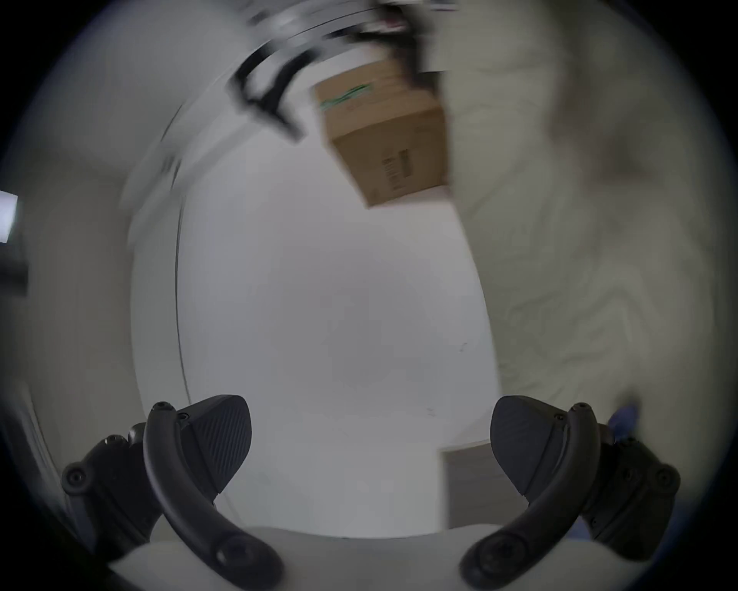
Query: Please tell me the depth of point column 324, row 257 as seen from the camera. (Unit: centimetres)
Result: 132.1 centimetres
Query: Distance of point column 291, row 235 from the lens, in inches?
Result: 54.8 inches
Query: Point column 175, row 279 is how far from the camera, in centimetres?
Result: 173.5 centimetres
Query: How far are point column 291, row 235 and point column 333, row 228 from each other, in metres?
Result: 0.310 metres
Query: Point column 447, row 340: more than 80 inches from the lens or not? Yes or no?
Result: no
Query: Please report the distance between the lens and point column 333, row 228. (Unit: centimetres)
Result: 132.4 centimetres
